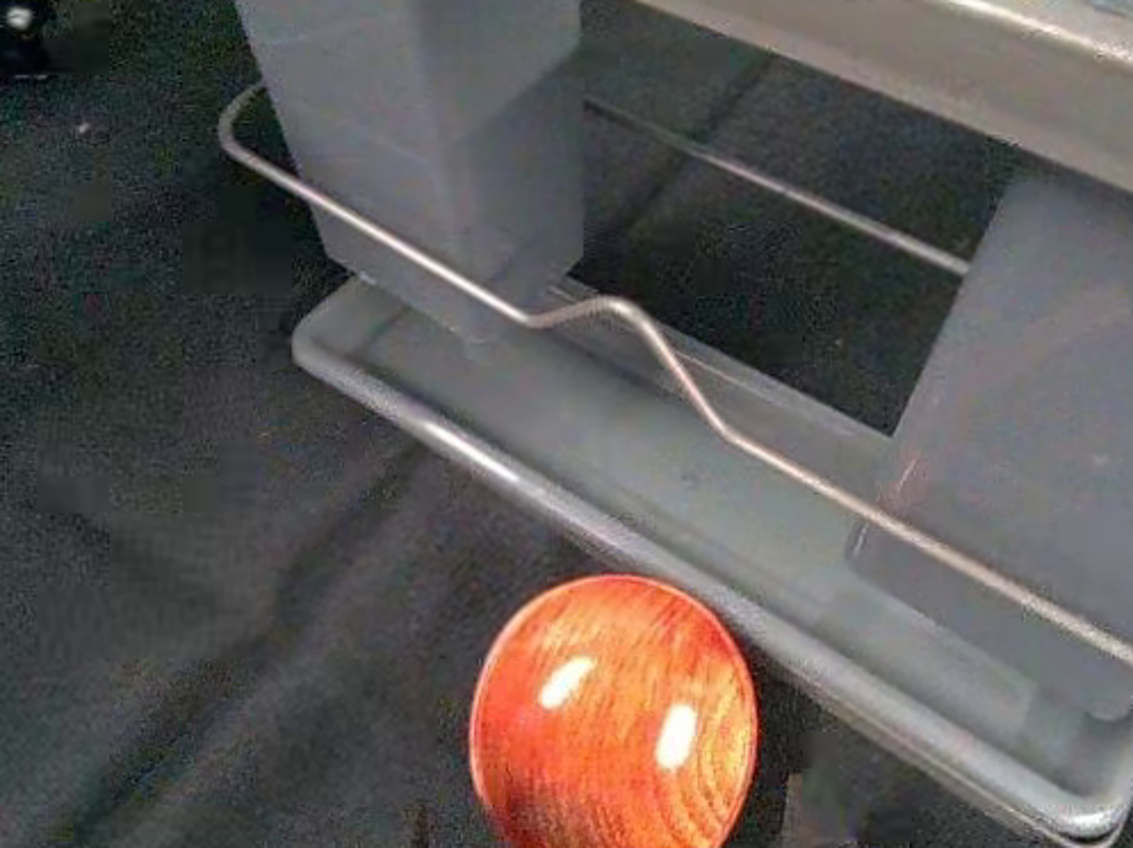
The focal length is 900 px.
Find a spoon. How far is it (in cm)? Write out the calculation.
Position in the image: (616, 726)
Opposite edges: (494, 822), (754, 731)
Span in pixels = √((754 − 494)² + (822 − 731)²) = 275 px
True span ≈ 5.8 cm
Depth = focal length × true span ÷ span in pixels = 900 × 5.8 ÷ 275 = 19.0 cm
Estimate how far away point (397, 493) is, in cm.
24.8
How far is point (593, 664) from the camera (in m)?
0.196
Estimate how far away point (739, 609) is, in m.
0.204
